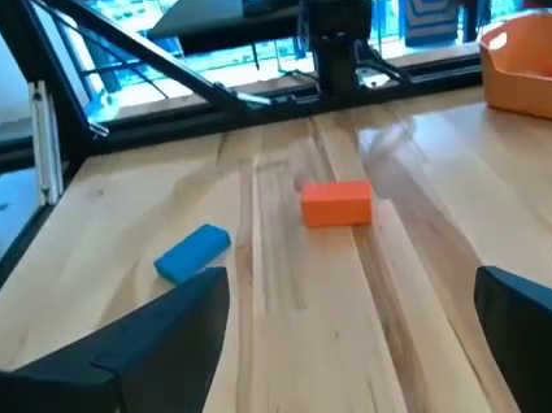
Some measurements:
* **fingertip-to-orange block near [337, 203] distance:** 254 millimeters
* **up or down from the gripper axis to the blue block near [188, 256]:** down
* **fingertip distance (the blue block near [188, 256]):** 268 millimeters
